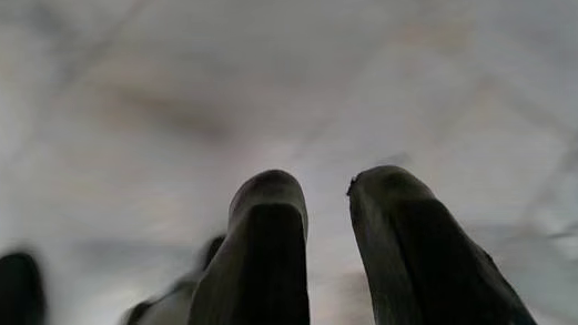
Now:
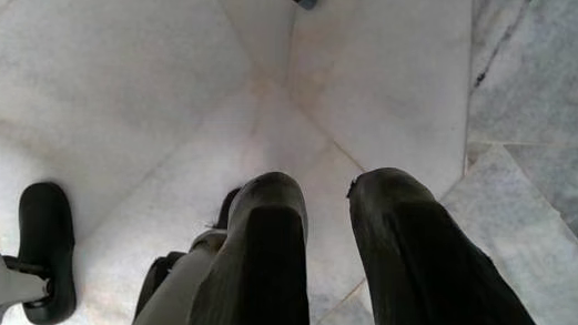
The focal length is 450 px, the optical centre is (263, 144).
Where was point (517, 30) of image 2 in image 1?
out of view
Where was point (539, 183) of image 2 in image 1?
out of view
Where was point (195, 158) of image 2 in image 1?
[352, 113]
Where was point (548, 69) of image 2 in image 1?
out of view
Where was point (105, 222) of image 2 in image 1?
hidden
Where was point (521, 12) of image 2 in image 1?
out of view
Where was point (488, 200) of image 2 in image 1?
out of view
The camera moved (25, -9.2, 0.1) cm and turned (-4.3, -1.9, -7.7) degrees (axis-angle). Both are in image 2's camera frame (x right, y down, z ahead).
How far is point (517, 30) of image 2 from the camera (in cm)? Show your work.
In image 1: out of view, so can't triangulate
Depth by eye ≈ 62.4 cm
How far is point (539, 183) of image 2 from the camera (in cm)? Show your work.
In image 1: out of view, so can't triangulate
Depth by eye ≈ 62.7 cm
